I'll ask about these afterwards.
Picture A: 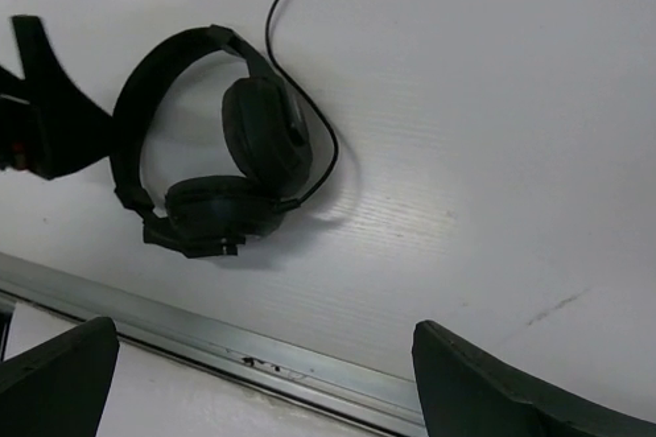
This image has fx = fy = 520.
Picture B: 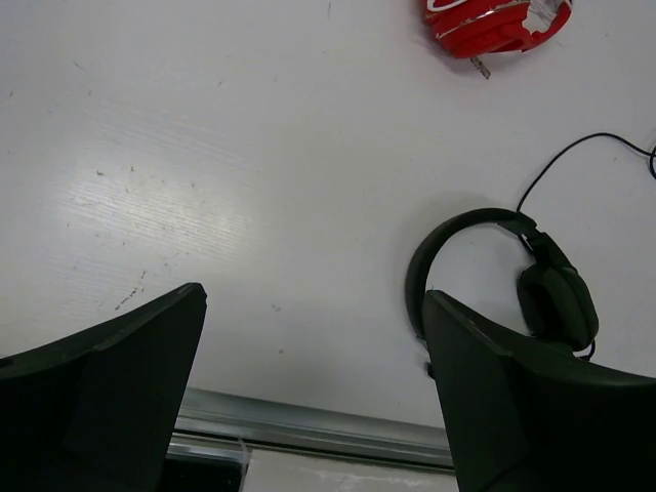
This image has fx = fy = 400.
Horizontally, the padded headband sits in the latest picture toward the right.
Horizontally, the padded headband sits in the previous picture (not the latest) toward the left.
